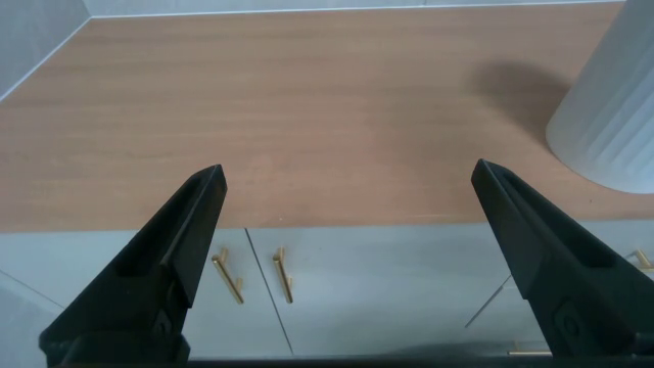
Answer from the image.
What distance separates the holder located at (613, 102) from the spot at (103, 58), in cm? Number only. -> 77.8
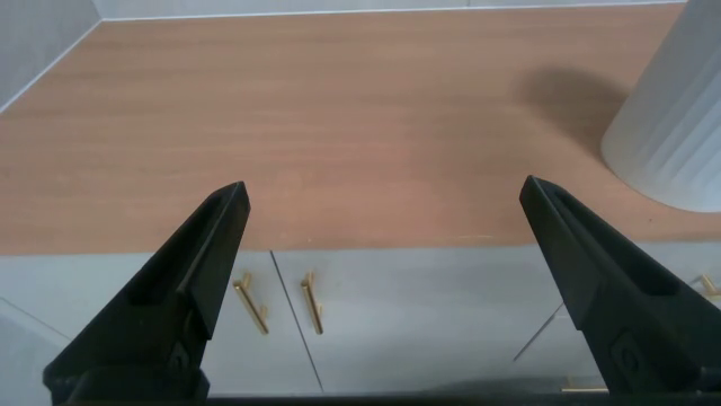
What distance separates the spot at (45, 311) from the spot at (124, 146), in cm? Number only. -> 26.6
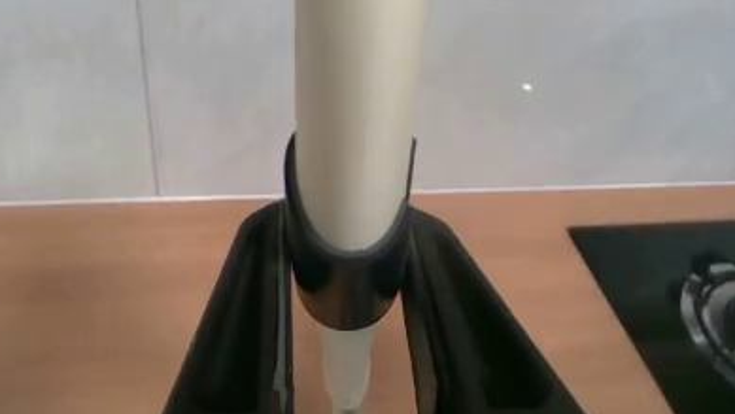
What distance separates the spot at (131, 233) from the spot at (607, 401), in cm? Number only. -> 50.9
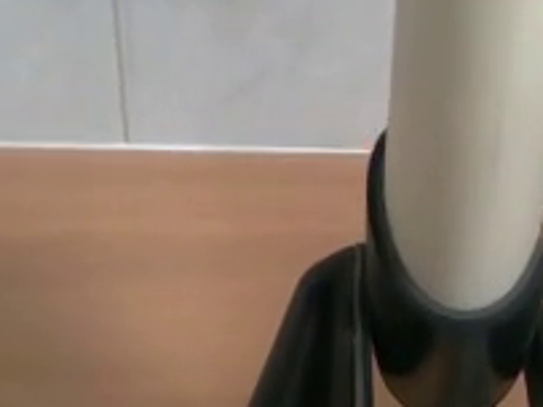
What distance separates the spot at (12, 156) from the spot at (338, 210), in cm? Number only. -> 23.9
